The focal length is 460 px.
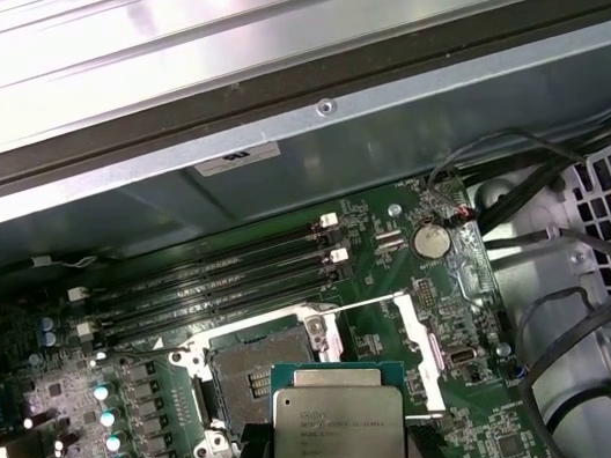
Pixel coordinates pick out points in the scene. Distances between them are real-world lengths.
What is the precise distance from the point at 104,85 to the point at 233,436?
0.793ft

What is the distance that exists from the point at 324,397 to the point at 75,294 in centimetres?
16.9

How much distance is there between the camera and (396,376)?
15.6 centimetres

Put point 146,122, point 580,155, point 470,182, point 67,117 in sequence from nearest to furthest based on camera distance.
point 146,122 → point 580,155 → point 470,182 → point 67,117

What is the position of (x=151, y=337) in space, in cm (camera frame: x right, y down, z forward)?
(-9.0, 6.3, 26.5)

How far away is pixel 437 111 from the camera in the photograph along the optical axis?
0.151 metres

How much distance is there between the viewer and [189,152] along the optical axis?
12.5 centimetres

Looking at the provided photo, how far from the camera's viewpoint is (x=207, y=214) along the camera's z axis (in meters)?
0.224

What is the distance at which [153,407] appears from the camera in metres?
0.253

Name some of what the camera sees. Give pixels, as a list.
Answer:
- cpu cover (421, 351)

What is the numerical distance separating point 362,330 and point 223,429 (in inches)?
3.83

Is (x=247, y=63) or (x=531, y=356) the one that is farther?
(x=247, y=63)

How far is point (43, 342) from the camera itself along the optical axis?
0.863ft

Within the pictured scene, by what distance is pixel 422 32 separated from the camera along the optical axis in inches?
4.95

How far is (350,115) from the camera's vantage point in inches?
4.94

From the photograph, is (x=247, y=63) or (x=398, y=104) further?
(x=247, y=63)

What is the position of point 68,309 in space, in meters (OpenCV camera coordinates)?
(-0.140, 0.048, 0.268)

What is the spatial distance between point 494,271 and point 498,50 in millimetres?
182
